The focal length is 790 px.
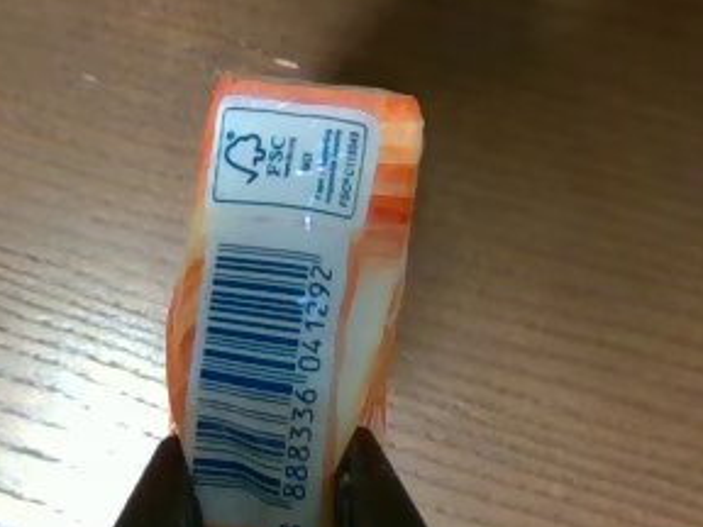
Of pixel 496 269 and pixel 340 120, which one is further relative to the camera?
pixel 496 269

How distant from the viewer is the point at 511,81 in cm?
17.3

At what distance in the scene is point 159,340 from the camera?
17.8cm

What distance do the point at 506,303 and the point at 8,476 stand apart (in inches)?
4.79

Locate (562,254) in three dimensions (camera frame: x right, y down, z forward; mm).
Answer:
(45, -2, 178)

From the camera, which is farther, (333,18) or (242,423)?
(333,18)

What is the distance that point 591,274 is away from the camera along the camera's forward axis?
0.586 feet

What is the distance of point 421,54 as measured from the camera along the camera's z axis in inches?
6.75

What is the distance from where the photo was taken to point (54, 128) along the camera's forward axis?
0.561 ft

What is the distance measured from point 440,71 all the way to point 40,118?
90mm

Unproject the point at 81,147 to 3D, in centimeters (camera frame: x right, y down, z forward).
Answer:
(-6.1, -2.6, 17.2)

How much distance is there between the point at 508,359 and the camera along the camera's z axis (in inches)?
7.11

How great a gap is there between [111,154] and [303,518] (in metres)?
0.117

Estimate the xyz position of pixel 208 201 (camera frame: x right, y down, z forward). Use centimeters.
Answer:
(-1.5, -0.7, 8.4)

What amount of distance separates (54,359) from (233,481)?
0.112 meters

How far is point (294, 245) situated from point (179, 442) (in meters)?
0.025

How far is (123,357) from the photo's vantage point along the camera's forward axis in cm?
17.8

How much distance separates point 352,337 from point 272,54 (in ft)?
0.341

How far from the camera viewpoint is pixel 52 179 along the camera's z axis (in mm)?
173

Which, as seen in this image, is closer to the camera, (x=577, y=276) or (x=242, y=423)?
(x=242, y=423)

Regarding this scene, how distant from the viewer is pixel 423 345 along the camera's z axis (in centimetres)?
18.0
